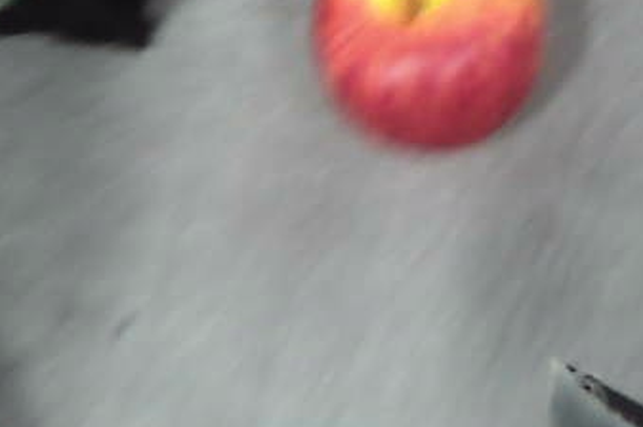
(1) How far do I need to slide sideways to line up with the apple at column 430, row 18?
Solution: Right 47 mm.
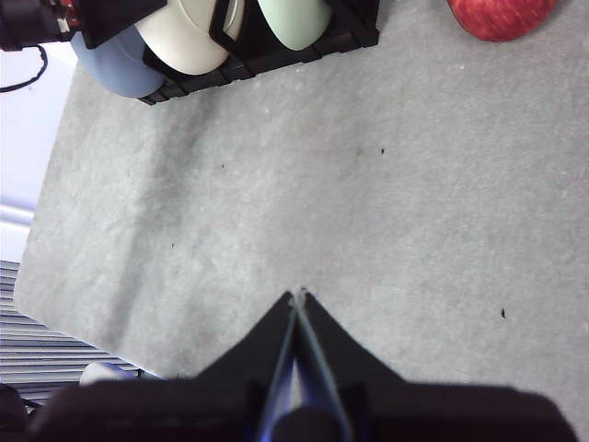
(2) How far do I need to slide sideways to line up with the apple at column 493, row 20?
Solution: Right 134 mm.
